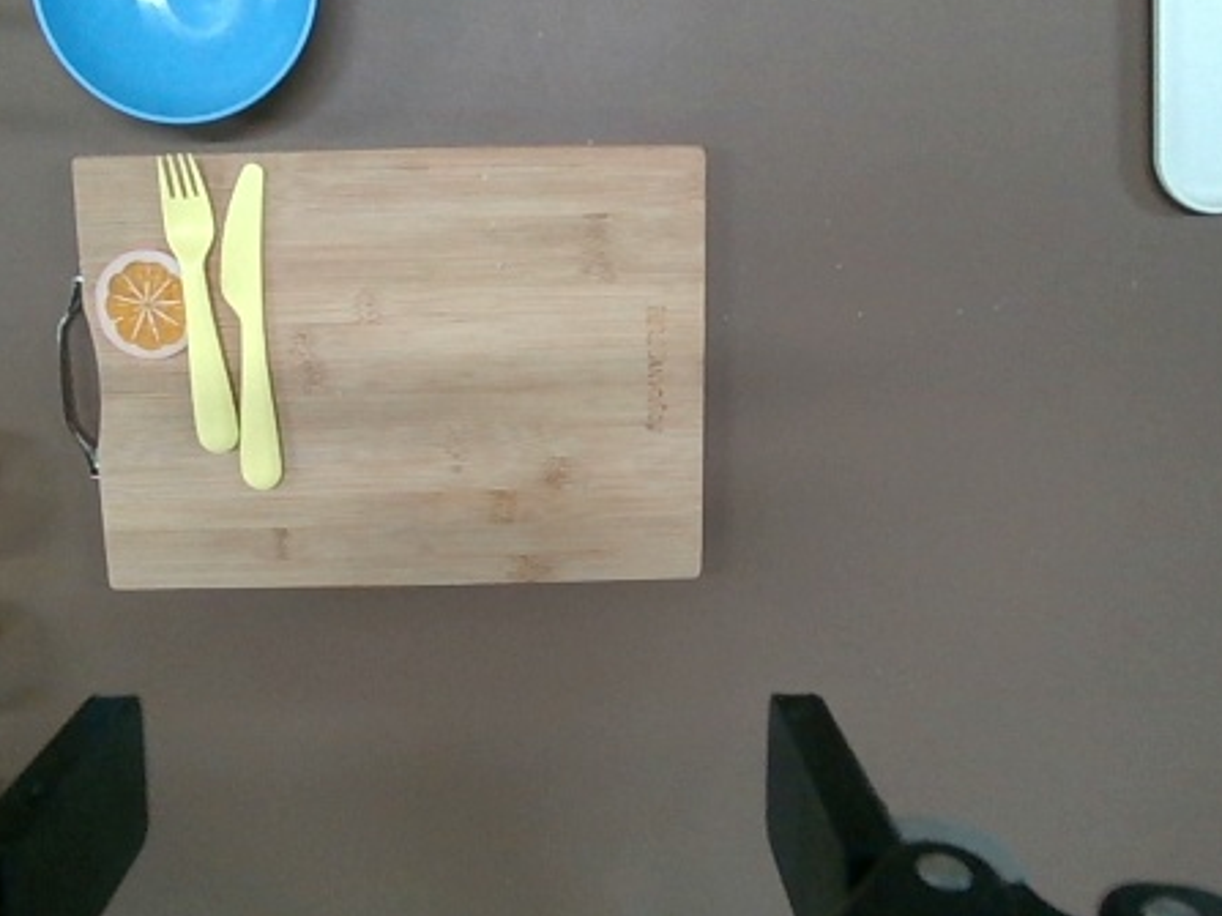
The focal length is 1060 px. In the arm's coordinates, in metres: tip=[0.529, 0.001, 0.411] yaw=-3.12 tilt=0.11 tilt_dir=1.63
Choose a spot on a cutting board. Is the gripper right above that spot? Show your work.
Cutting board: pixel (490, 307)
Going straight down, the gripper lands at: (502, 289)
Error right in the image ~ -0.006 m
Error up in the image ~ -0.009 m
Image right, in the arm's axes = (cos(yaw), sin(yaw)) = (cos(-3.12), sin(-3.12)) = (-1.000, -0.022)
Image up, in the arm's axes = (-sin(yaw), cos(yaw)) = (0.022, -1.000)
Move = error right * image right + error up * image up = -0.006 * (-1.000, -0.022) + (-0.009) * (0.022, -1.000) = (0.006, 0.009) m
Target = tip + move = (0.529, 0.001) + (0.006, 0.009) = (0.535, 0.010) m
Distance to move = sqrt(0.006**2 + 0.009**2) = 0.011 m
Lined up (within 0.02 m)? 0.011 < 0.02, so yes
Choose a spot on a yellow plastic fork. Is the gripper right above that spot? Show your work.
Yellow plastic fork: pixel (184, 203)
Going straight down, the gripper lands at: (502, 289)
Error right in the image ~ -0.162 m
Error up in the image ~ 0.050 m
Image right, in the arm's axes = (cos(yaw), sin(yaw)) = (cos(-3.12), sin(-3.12)) = (-1.000, -0.022)
Image up, in the arm's axes = (-sin(yaw), cos(yaw)) = (0.022, -1.000)
Move = error right * image right + error up * image up = -0.162 * (-1.000, -0.022) + 0.050 * (0.022, -1.000) = (0.163, -0.046) m
Target = tip + move = (0.529, 0.001) + (0.163, -0.046) = (0.692, -0.045) m
Distance to move = sqrt(0.163**2 + (-0.046)**2) = 0.169 m
Lined up (within 0.02 m)? 0.169 >= 0.02, so no
